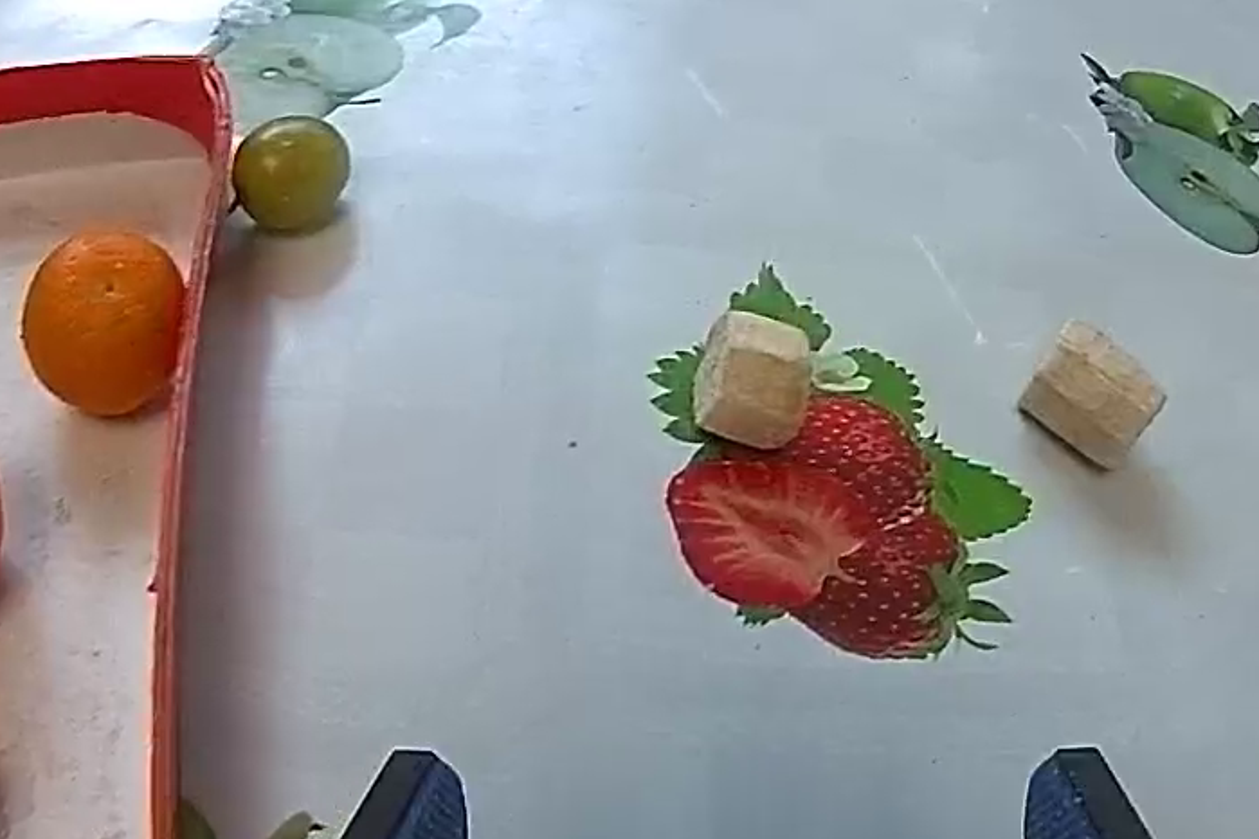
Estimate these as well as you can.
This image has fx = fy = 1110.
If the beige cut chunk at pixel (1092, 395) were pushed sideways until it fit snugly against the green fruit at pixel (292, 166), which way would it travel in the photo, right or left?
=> left
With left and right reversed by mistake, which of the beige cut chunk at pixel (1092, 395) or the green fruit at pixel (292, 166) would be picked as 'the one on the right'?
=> the green fruit
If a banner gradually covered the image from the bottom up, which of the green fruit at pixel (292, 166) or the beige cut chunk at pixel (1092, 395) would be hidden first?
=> the beige cut chunk
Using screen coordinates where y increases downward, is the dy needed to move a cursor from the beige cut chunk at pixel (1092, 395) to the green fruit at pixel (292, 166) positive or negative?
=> negative
